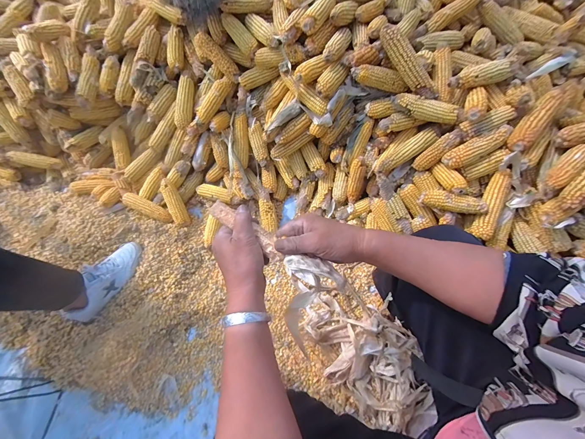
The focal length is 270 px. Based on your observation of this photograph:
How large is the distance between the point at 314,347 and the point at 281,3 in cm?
94.9

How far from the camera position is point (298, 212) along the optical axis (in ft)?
2.987

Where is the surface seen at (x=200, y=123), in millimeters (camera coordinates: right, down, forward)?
(-281, -293, 812)

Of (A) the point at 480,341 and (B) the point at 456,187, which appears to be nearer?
(A) the point at 480,341

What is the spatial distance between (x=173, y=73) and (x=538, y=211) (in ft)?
3.555

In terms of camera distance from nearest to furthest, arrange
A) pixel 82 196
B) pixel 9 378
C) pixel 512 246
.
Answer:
pixel 512 246, pixel 9 378, pixel 82 196

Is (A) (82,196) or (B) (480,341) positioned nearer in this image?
(B) (480,341)

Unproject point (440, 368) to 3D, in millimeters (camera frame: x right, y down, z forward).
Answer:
(230, 231, 414)

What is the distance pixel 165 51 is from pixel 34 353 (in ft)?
3.208

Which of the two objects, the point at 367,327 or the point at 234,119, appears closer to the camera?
the point at 367,327

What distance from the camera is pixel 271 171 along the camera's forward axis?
895mm

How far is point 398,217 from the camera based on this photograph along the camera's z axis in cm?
72.4

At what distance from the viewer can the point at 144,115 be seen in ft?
2.834

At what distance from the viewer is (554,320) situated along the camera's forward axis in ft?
0.776

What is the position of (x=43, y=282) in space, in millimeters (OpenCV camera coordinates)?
(-559, 141, 598)

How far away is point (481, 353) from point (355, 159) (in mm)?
556

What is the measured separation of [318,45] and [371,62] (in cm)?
14.4

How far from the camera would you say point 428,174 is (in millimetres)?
710

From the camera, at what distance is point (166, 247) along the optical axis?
2.770 feet

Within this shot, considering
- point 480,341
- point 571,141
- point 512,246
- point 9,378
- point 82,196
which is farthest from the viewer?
point 82,196

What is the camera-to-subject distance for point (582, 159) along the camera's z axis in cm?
57.3

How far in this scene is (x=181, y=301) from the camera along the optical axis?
771 millimetres

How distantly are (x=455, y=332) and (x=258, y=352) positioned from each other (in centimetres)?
28.0
